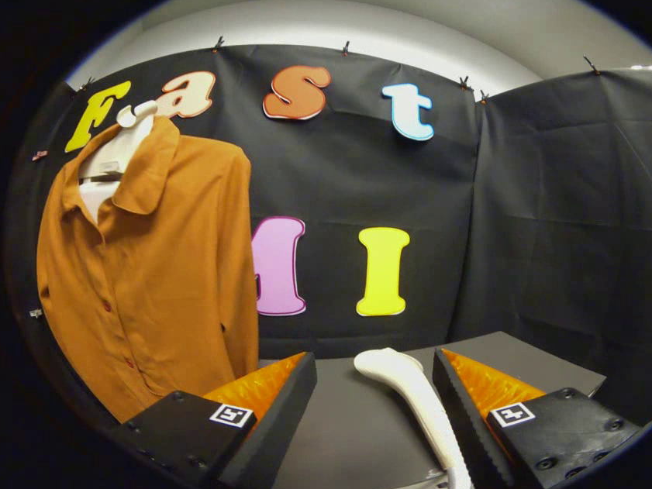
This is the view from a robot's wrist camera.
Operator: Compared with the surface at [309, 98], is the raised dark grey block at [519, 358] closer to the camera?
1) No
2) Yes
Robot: 2)
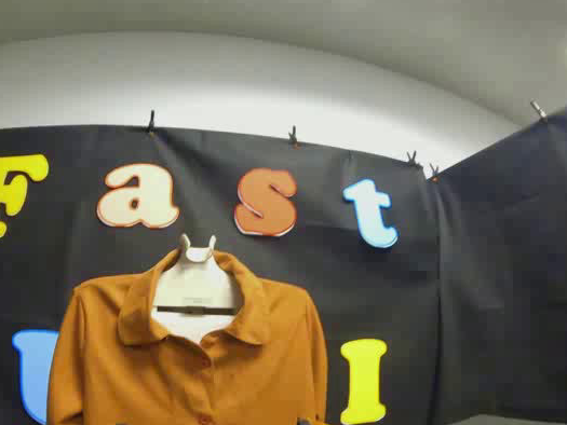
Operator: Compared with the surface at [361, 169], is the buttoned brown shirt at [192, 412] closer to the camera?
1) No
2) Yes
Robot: 2)
